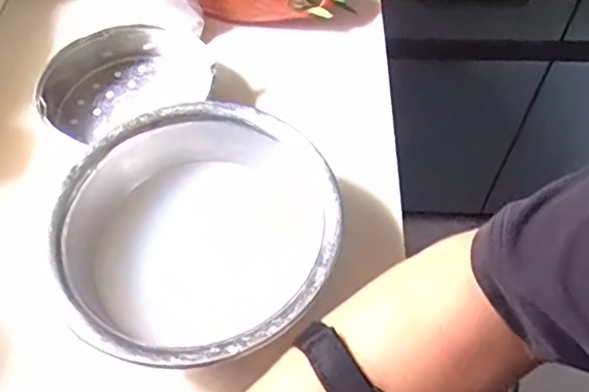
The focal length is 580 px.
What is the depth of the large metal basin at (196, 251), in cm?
59.0
